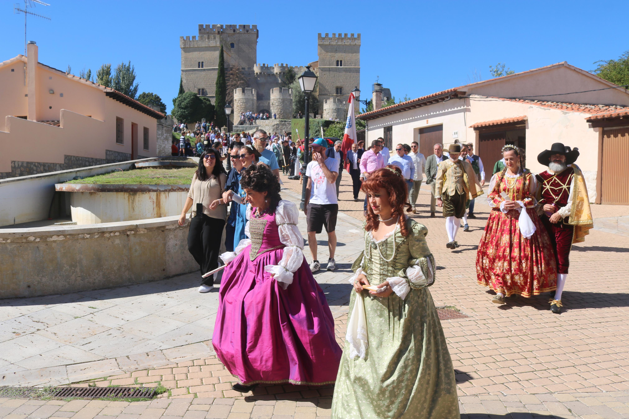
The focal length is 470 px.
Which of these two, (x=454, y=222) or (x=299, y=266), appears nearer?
(x=299, y=266)

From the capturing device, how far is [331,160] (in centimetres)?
671

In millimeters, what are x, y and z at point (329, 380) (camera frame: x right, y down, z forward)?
(104, 1198, 3318)

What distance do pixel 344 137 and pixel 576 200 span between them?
20.4 feet

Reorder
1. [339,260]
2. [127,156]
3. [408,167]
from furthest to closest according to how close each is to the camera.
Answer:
[127,156], [408,167], [339,260]

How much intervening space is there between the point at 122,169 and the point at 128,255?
12.1 meters

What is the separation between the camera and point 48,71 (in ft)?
64.5

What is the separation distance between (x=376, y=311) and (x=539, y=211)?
12.0 feet

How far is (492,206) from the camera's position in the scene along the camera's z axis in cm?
573

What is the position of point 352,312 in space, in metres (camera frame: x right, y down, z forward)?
(0.23, 0.62, 2.83)

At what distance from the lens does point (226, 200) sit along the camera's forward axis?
550 centimetres

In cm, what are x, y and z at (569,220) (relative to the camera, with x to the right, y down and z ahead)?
(284, 12, 527)

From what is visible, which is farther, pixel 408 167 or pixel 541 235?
pixel 408 167

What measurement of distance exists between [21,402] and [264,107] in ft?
233

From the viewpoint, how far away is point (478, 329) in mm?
4723

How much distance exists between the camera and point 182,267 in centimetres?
673

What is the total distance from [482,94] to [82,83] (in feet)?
57.1

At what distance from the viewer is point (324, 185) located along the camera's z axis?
6.56m

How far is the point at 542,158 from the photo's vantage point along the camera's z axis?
5684 mm

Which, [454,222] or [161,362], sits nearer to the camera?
[161,362]

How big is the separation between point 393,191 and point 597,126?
1531cm

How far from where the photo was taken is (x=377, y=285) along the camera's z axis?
110 inches

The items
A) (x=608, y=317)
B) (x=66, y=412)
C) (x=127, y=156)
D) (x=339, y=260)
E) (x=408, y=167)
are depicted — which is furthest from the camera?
(x=127, y=156)
